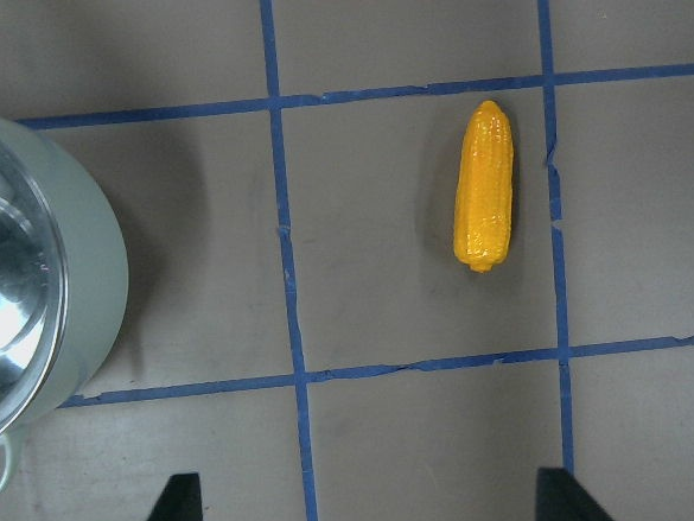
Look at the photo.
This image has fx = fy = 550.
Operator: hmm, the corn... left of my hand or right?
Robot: right
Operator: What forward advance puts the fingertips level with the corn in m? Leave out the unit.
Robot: 0.288
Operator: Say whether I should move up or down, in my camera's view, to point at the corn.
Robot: up
